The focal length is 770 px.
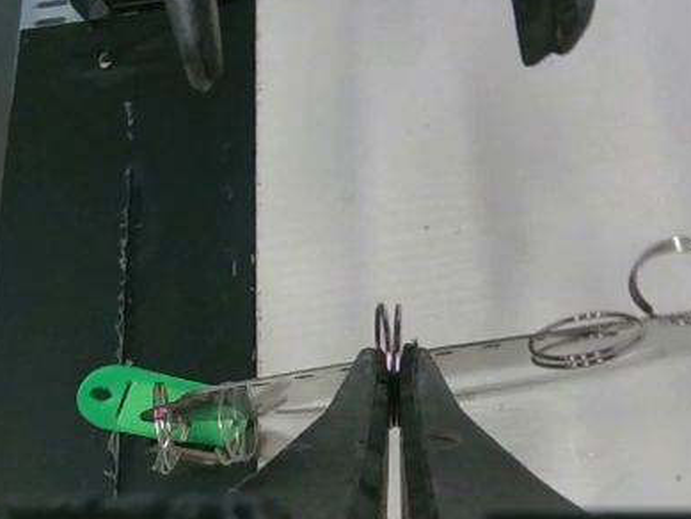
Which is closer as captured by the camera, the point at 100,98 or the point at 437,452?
the point at 437,452

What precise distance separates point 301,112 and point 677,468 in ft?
0.76

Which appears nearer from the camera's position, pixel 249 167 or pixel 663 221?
pixel 663 221

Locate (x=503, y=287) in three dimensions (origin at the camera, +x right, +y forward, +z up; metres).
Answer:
(0.069, 0.331, -0.012)

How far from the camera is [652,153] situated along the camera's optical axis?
33.9 cm

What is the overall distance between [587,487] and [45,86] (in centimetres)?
32.3

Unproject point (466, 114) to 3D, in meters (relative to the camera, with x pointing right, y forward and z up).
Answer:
(0.058, 0.360, 0.068)

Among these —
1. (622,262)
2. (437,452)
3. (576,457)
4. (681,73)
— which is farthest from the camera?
(681,73)

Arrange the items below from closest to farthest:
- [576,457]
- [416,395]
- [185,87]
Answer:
1. [416,395]
2. [576,457]
3. [185,87]

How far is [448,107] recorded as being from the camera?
14.29 inches

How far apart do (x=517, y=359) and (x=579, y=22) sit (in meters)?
0.22

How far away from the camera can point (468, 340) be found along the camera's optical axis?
12.86 inches

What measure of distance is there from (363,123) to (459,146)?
4.7 centimetres

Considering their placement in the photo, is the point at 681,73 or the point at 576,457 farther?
the point at 681,73

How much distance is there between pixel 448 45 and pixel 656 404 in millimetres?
194

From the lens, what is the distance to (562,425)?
12.17 inches

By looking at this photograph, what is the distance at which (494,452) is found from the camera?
0.303 ft

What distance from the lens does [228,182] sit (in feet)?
1.21

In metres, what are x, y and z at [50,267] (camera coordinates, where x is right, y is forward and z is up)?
(-0.137, 0.369, -0.004)

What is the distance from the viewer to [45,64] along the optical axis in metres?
0.41

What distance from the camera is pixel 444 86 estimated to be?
0.37 meters

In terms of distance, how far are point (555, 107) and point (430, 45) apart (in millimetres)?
69

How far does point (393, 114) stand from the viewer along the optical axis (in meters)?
0.37
